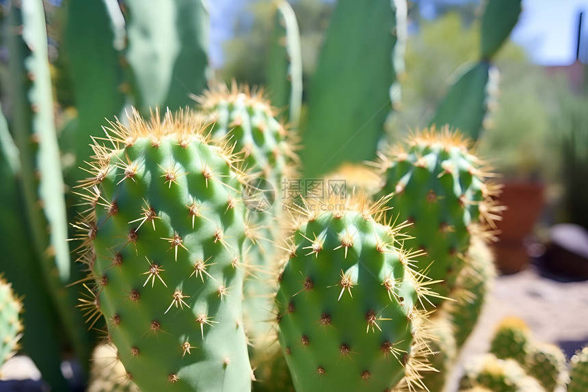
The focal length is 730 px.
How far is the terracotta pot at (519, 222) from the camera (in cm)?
194.8
